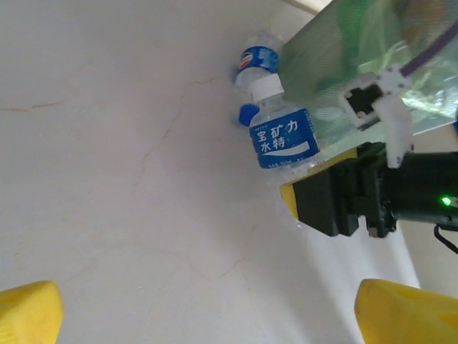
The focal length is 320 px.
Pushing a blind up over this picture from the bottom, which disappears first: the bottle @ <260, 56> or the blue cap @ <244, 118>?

the blue cap

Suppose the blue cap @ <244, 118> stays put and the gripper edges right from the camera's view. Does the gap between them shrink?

yes

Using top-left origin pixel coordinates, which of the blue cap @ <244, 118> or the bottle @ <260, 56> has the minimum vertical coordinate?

the bottle

